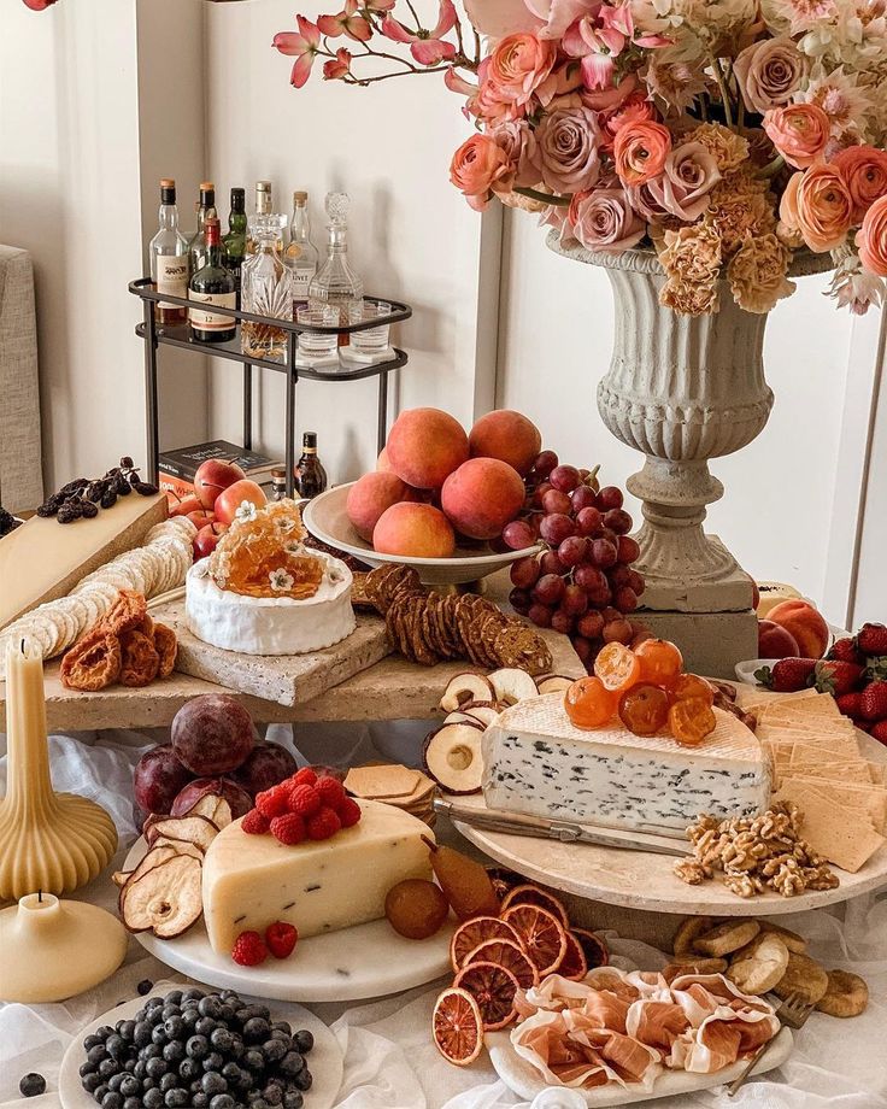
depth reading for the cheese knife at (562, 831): 1.84 m
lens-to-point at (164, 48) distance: 3.83 m
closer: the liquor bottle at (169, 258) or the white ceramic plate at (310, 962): the white ceramic plate
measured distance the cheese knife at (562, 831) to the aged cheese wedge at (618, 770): 0.07 m
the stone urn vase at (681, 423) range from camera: 2.14 m
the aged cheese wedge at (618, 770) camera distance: 1.84 m
